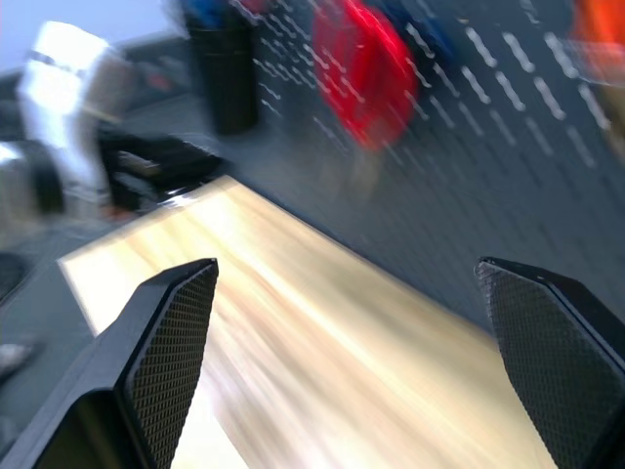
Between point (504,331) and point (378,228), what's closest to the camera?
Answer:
point (504,331)
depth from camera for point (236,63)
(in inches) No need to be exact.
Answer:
16
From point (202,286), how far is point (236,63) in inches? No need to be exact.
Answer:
15
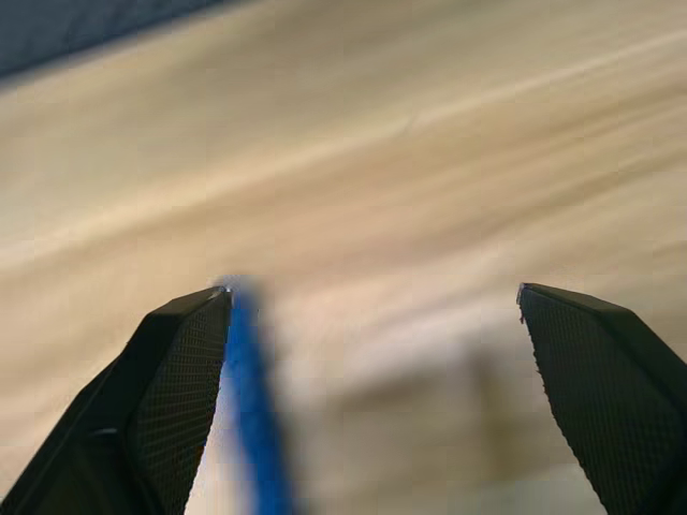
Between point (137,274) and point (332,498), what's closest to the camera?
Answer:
point (332,498)
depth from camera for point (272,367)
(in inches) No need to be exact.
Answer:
6
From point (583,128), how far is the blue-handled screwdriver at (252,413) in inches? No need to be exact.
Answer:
7
